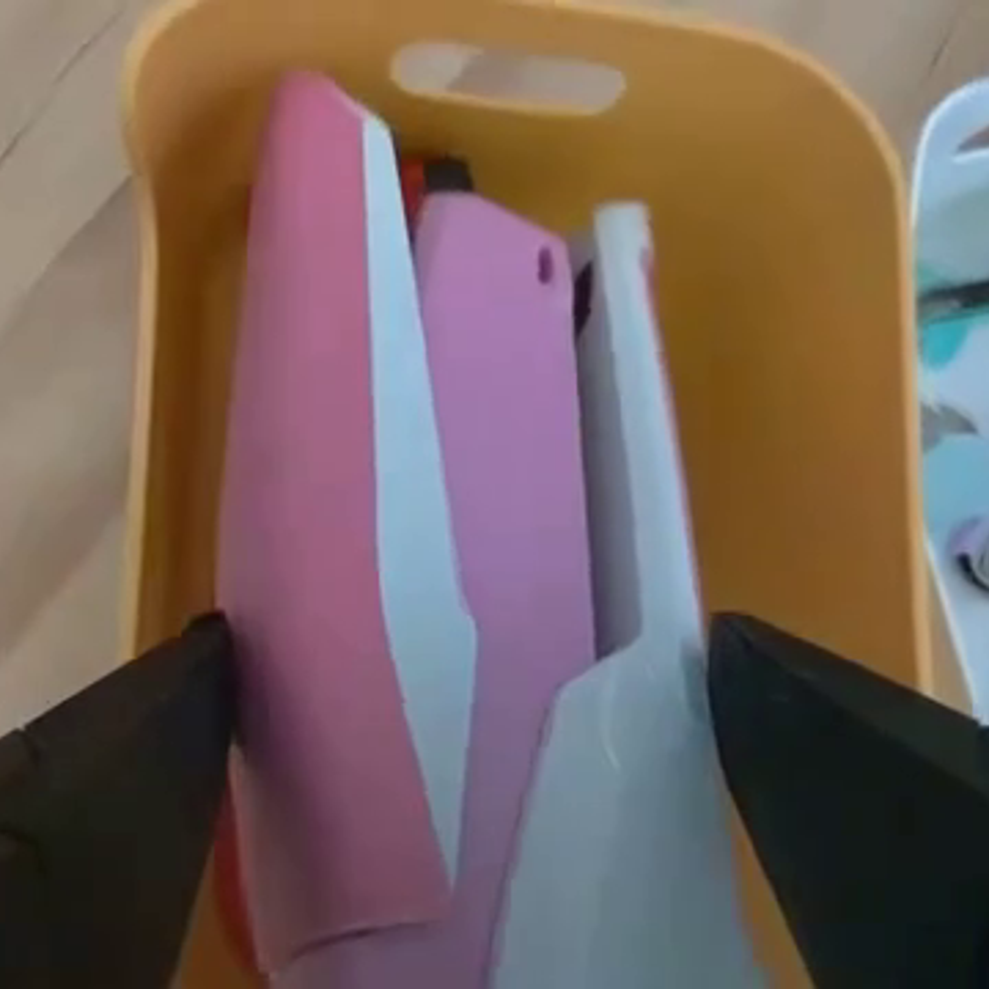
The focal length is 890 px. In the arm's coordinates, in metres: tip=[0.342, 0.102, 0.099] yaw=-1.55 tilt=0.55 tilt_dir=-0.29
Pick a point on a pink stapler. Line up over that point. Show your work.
Pink stapler: pixel (344, 550)
Where the gripper would land: (479, 651)
Offset right in the image ≈ -0.018 m
Offset up in the image ≈ 0.011 m
Image right, in the arm's axes = (cos(yaw), sin(yaw)) = (cos(-1.55), sin(-1.55)) = (0.021, -1.000)
Image up, in the arm's axes = (-sin(yaw), cos(yaw)) = (1.000, 0.021)
Move = offset right × image right + offset up × image up = -0.018 × (0.021, -1.000) + 0.011 × (1.000, 0.021) = (0.011, 0.018) m
Target = tip + move = (0.342, 0.102) + (0.011, 0.018) = (0.353, 0.120) m
Length of the move = √(0.011² + 0.018²) = 0.021 m
Lined up before moving (within 0.02 m)? 0.021 ≥ 0.02, so no
